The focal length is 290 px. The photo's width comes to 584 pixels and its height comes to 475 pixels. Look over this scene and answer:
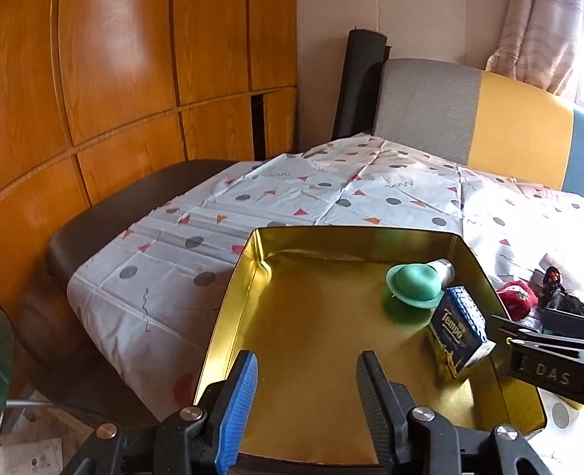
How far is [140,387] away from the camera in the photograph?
250mm

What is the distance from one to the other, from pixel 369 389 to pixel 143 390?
26.6 cm

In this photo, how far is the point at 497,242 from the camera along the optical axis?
1.402 ft

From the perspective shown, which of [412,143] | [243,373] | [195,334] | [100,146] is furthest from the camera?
[412,143]

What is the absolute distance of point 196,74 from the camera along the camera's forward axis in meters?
0.87

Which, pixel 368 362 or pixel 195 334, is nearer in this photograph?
pixel 368 362

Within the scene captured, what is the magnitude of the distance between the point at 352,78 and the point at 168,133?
759mm

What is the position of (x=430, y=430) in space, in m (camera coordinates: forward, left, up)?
(0.058, -0.037, -0.050)

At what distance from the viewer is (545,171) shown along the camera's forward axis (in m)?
0.72

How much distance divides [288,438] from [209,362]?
0.09 meters

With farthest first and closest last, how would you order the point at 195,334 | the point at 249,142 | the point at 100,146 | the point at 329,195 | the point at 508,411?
the point at 249,142 > the point at 100,146 > the point at 329,195 > the point at 195,334 > the point at 508,411

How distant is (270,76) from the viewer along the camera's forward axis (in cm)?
120.2

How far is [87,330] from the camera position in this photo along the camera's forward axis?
336 mm

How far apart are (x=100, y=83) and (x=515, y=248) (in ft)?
3.39

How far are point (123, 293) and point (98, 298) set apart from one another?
46mm

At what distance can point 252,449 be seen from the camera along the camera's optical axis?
0.616ft

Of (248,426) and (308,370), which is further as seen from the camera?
(308,370)

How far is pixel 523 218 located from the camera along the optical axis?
520 millimetres

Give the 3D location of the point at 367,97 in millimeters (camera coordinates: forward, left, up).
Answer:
(1091, -299, 593)

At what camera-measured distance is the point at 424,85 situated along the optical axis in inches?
35.53

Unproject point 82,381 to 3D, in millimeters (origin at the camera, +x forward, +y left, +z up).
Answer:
(707, 717, -446)

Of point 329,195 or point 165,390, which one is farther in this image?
point 329,195

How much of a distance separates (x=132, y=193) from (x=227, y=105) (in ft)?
1.85
